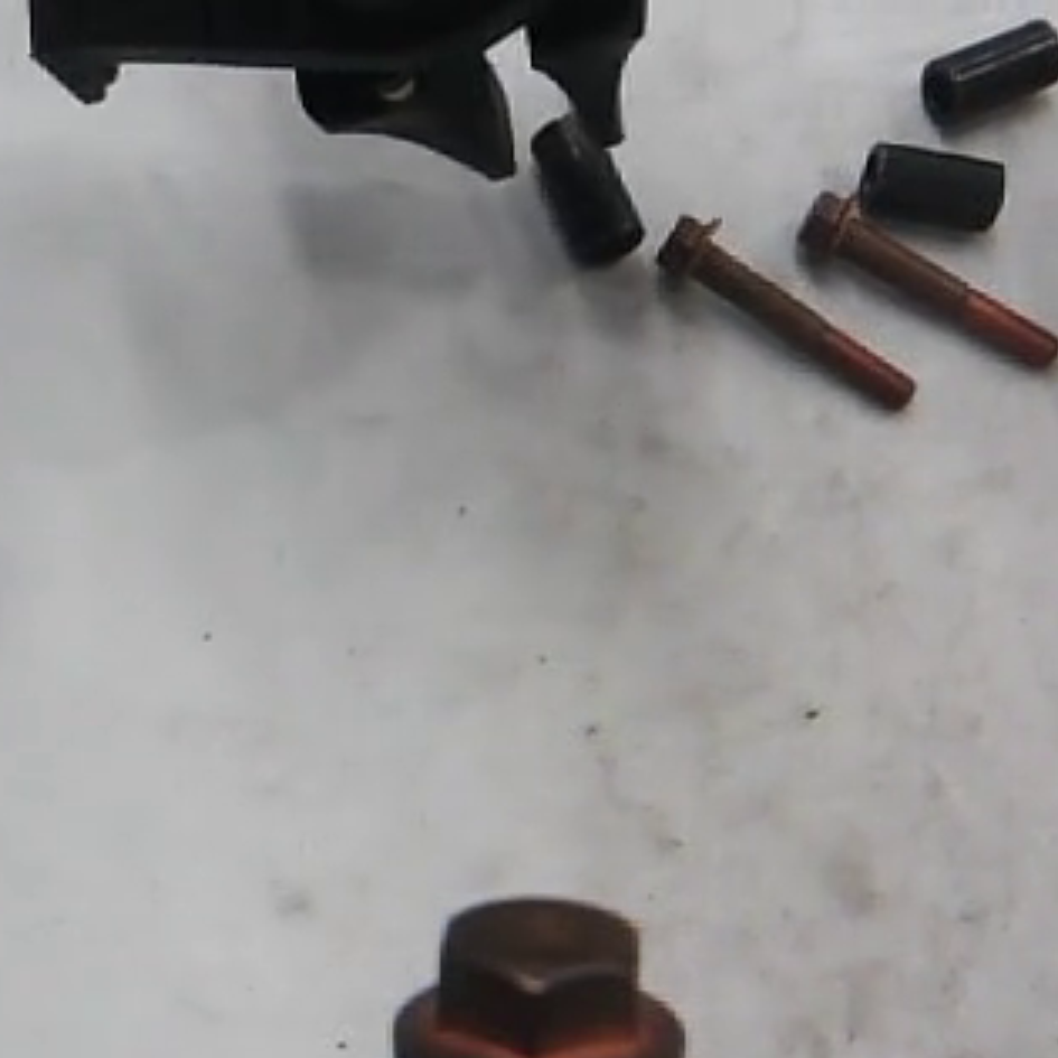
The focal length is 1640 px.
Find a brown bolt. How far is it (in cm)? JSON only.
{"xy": [693, 253], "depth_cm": 40.7}
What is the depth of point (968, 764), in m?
0.41
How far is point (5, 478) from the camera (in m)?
0.39
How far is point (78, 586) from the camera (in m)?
0.38
